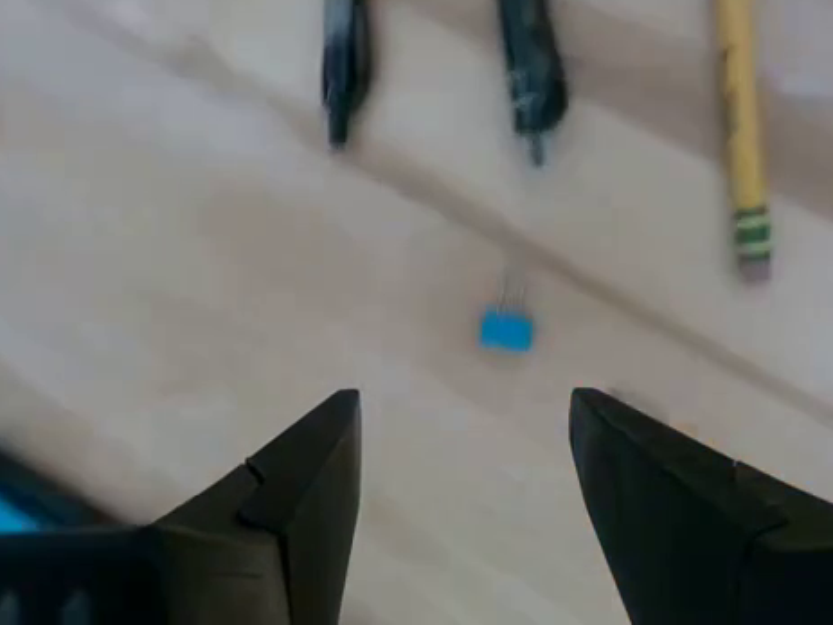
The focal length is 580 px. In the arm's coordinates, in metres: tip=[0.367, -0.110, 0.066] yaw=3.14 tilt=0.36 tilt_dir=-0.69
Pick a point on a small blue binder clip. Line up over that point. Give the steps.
Small blue binder clip: at (506, 330)
Spot straight below the gripper: (513, 344)
Error right in the picture ≈ -0.002 m
Error up in the picture ≈ 0.005 m
Picture right, in the arm's axes = (cos(yaw), sin(yaw)) = (cos(3.14), sin(3.14)) = (-1.000, 0.002)
Picture up, in the arm's axes = (-sin(yaw), cos(yaw)) = (-0.002, -1.000)
Move = error right × picture right + error up × picture up = -0.002 × (-1.000, 0.002) + 0.005 × (-0.002, -1.000) = (0.002, -0.005) m
Target = tip + move = (0.367, -0.110) + (0.002, -0.005) = (0.369, -0.115) m
Length of the move = √(0.002² + (-0.005)²) = 0.005 m
Lined up before the move (within 0.02 m)? 0.005 < 0.02, so yes
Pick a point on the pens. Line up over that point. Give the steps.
Pens: at (344, 49)
Spot straight below the gripper: (513, 344)
Error right in the picture ≈ -0.049 m
Error up in the picture ≈ 0.087 m
Picture right, in the arm's axes = (cos(yaw), sin(yaw)) = (cos(3.14), sin(3.14)) = (-1.000, 0.002)
Picture up, in the arm's axes = (-sin(yaw), cos(yaw)) = (-0.002, -1.000)
Move = error right × picture right + error up × picture up = -0.049 × (-1.000, 0.002) + 0.087 × (-0.002, -1.000) = (0.049, -0.087) m
Target = tip + move = (0.367, -0.110) + (0.049, -0.087) = (0.416, -0.197) m
Length of the move = √(0.049² + (-0.087)²) = 0.100 m
Lined up before the move (within 0.02 m)? 0.100 ≥ 0.02, so no
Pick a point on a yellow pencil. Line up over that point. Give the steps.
Yellow pencil: at (742, 123)
Spot straight below the gripper: (513, 344)
Error right in the picture ≈ 0.058 m
Error up in the picture ≈ 0.061 m
Picture right, in the arm's axes = (cos(yaw), sin(yaw)) = (cos(3.14), sin(3.14)) = (-1.000, 0.002)
Picture up, in the arm's axes = (-sin(yaw), cos(yaw)) = (-0.002, -1.000)
Move = error right × picture right + error up × picture up = 0.058 × (-1.000, 0.002) + 0.061 × (-0.002, -1.000) = (-0.058, -0.061) m
Target = tip + move = (0.367, -0.110) + (-0.058, -0.061) = (0.309, -0.171) m
Length of the move = √((-0.058)² + (-0.061)²) = 0.084 m
Lined up before the move (within 0.02 m)? 0.084 ≥ 0.02, so no
